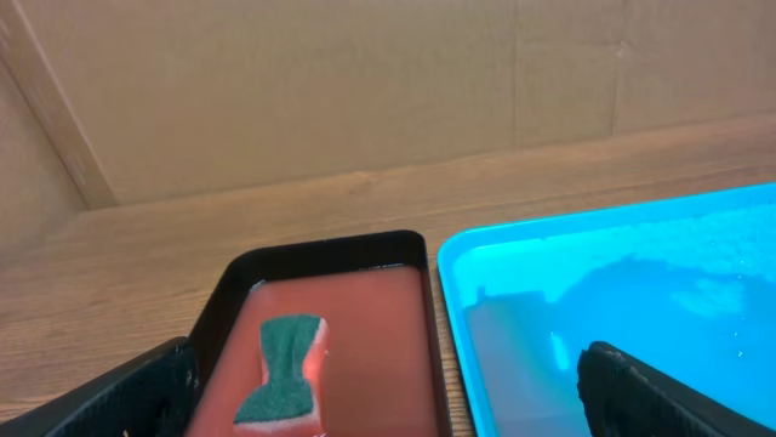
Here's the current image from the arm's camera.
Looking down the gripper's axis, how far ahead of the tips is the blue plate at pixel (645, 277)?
202 millimetres
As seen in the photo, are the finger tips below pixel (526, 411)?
No
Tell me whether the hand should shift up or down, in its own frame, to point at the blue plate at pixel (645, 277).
Down
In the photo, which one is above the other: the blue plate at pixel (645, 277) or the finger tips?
The blue plate at pixel (645, 277)
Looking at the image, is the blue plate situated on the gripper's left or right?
Right
